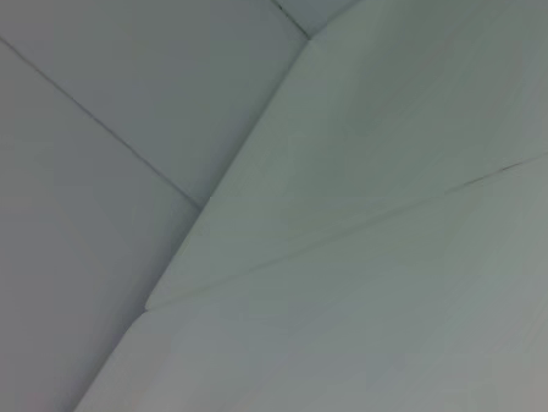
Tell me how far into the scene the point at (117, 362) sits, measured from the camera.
90.0 centimeters.
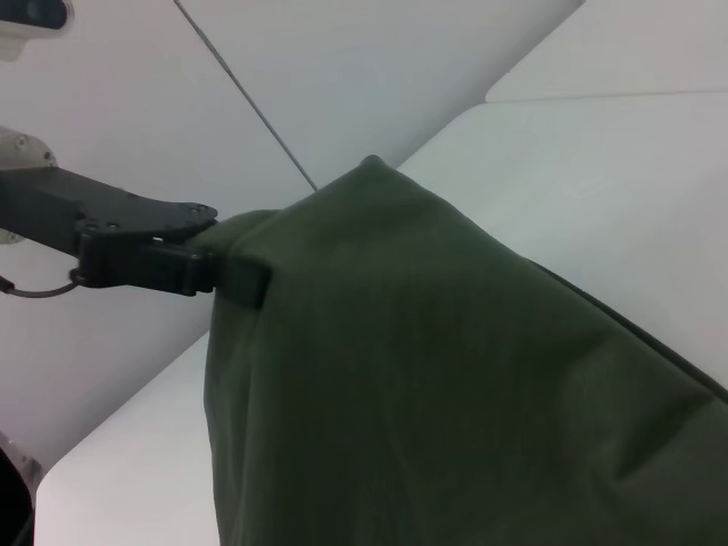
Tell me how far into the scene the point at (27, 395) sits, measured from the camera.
68.1 centimeters.
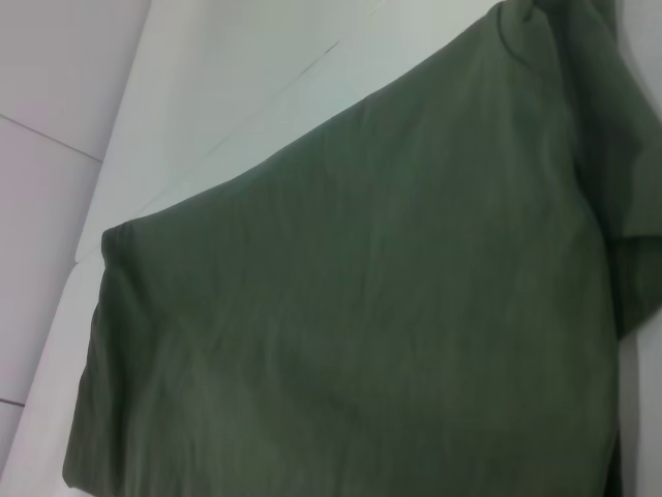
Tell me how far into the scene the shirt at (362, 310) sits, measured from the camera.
31.6 centimeters.
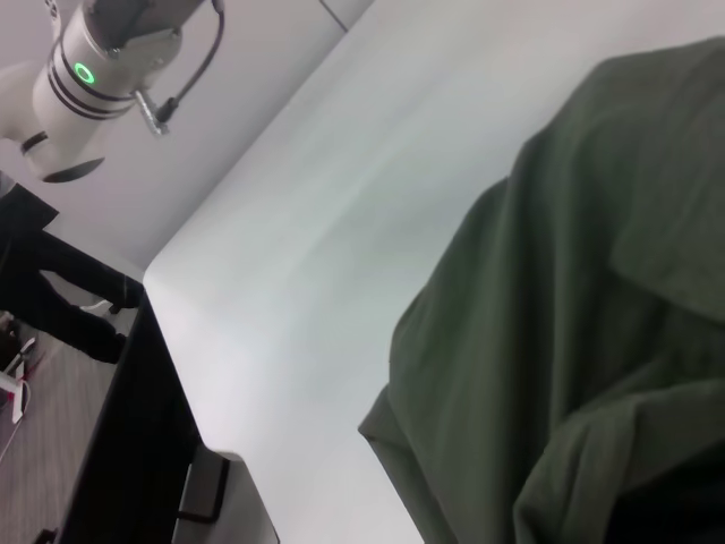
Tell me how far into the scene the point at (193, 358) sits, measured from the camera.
61.8 centimeters.
